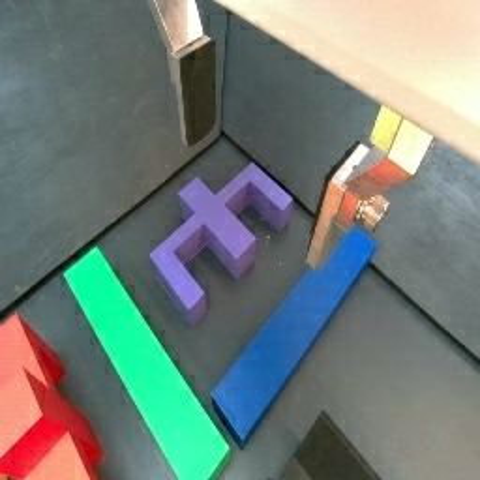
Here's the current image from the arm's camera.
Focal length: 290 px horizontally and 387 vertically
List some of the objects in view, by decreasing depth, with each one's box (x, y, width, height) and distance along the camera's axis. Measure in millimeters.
- purple E-shaped block: [150, 163, 142, 161], 329 mm
- blue rectangular block: [210, 229, 165, 219], 238 mm
- red block: [0, 313, 64, 75], 221 mm
- green rectangular block: [64, 248, 165, 232], 221 mm
- red block: [0, 369, 101, 109], 168 mm
- yellow block: [371, 105, 62, 69], 96 mm

